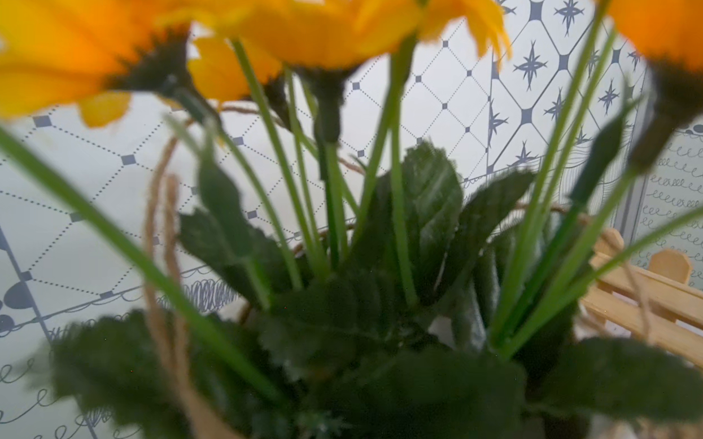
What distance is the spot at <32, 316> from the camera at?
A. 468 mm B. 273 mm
B
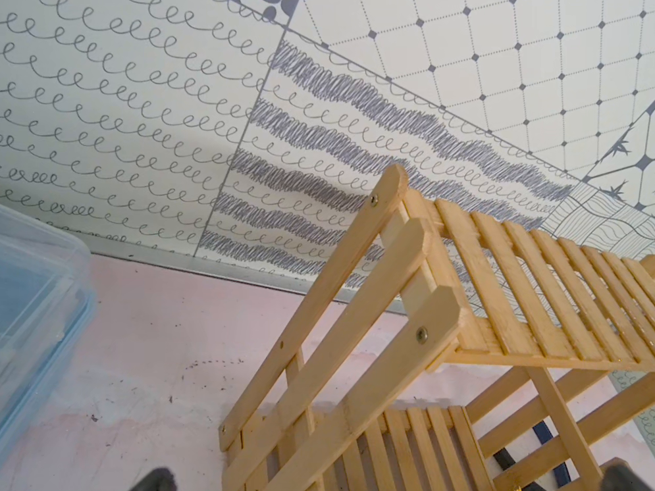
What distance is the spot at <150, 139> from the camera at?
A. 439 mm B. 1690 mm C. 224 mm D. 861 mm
A
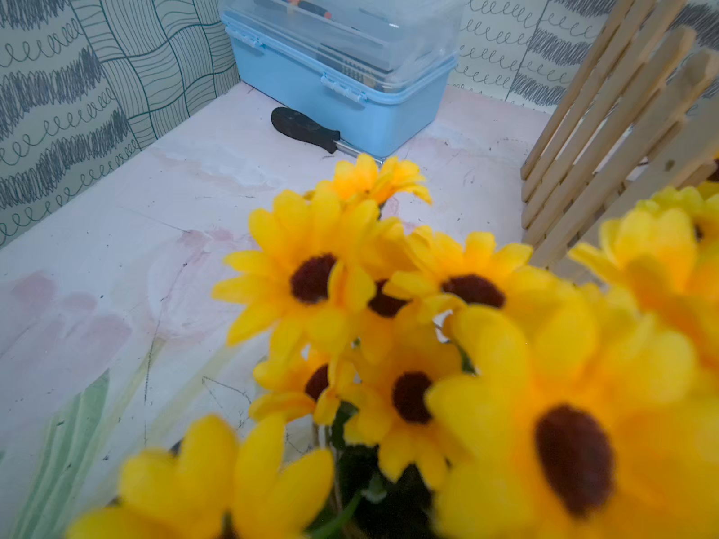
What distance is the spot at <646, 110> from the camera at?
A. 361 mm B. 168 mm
B
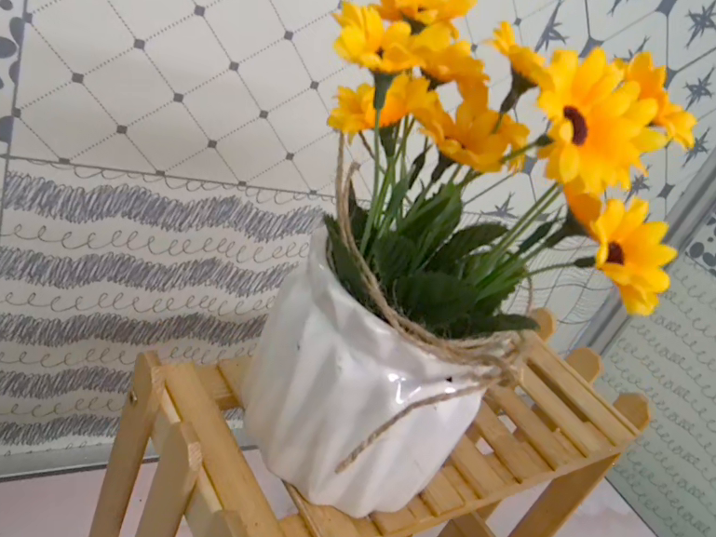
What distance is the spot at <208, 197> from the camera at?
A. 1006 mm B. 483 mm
B
